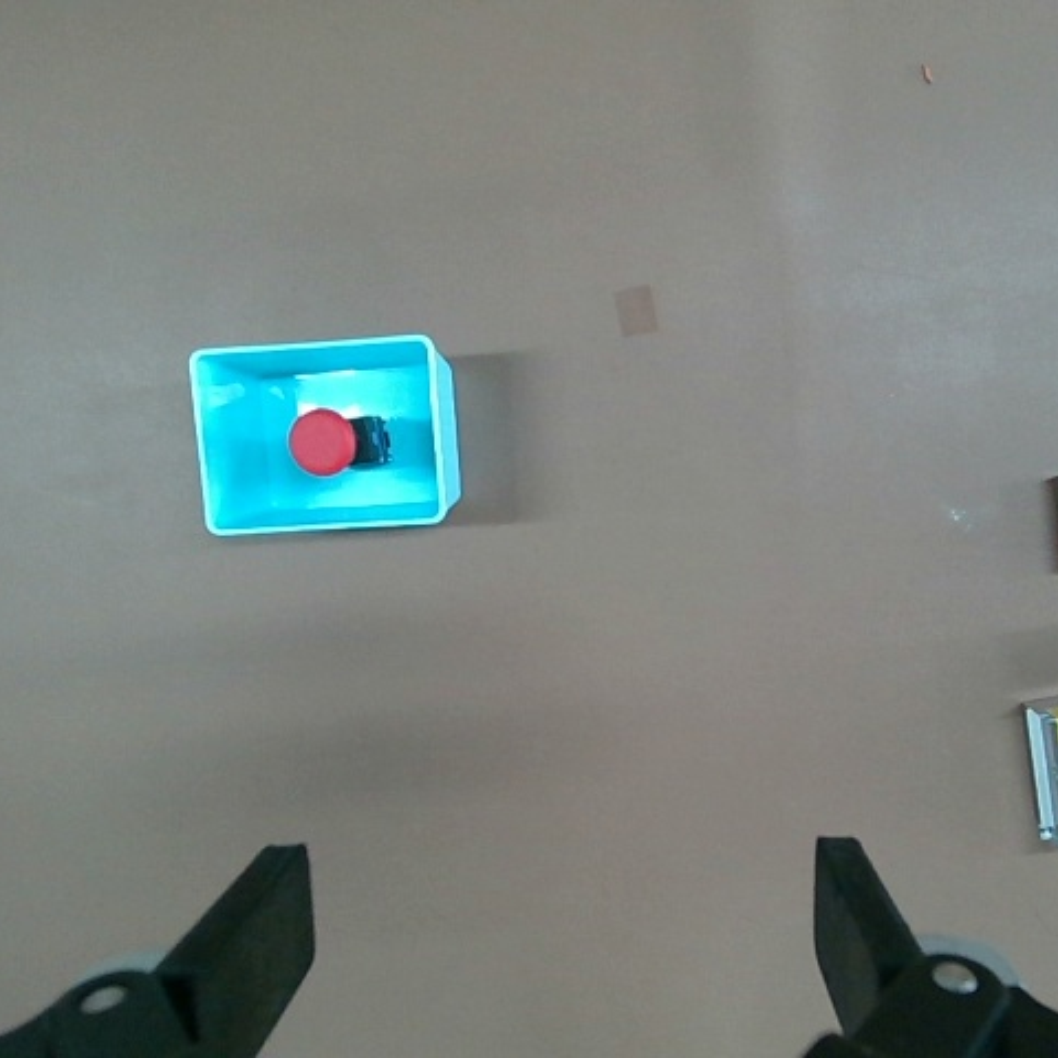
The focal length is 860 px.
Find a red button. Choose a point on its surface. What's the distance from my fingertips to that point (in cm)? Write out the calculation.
Where the fingertips would meet: pixel (568, 861), depth ≈ 16.4 cm
Red button: pixel (322, 435), depth ≈ 48.4 cm
Ahead = object depth - fingertip depth = 48.4 - 16.4 = 32.0 cm
Right of the fingertips ≈ -15.9 cm
Down from the fingertips ≈ -12.1 cm
Straight-line distance = √(ahead² + right² + down²) = √(32.0² + (-15.9)² + (-12.1)²) = 37.7 cm
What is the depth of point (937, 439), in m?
0.548
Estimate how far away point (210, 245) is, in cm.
55.4
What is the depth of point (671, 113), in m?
0.533
